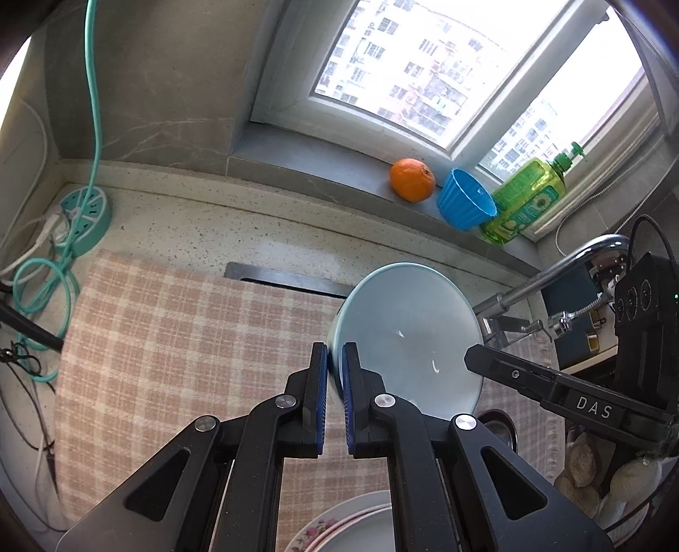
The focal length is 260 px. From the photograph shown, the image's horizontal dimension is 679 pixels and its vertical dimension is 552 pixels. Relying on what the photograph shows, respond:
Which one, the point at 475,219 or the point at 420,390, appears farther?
the point at 475,219

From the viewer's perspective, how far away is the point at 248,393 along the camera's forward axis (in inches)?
9.15

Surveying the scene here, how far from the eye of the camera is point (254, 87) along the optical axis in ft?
0.903

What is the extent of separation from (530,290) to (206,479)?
415 mm

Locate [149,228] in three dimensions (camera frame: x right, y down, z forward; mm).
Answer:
(-264, -76, 298)

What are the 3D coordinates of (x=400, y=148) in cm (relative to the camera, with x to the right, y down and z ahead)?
(11.8, -23.9, 41.5)

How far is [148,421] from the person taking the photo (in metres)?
0.177

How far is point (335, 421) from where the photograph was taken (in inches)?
9.85

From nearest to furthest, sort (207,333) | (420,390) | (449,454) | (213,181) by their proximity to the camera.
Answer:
(449,454) < (420,390) < (207,333) < (213,181)

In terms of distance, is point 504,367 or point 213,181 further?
point 213,181

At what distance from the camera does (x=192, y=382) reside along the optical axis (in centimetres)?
21.5

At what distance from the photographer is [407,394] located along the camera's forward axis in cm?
14.8

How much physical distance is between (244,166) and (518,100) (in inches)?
18.90

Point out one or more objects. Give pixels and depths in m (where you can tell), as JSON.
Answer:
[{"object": "light blue bowl", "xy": [406, 339], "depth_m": 0.161}, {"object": "pink checked cloth", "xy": [169, 339], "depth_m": 0.223}, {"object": "green soap bottle", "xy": [527, 198], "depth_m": 0.364}, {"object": "blue fluted cup", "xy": [464, 205], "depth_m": 0.375}, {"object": "teal power strip", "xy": [84, 214]}]

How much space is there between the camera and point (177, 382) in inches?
8.21

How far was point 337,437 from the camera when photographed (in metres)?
0.242

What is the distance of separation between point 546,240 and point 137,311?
901 millimetres

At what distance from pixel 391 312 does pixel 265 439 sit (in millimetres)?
112
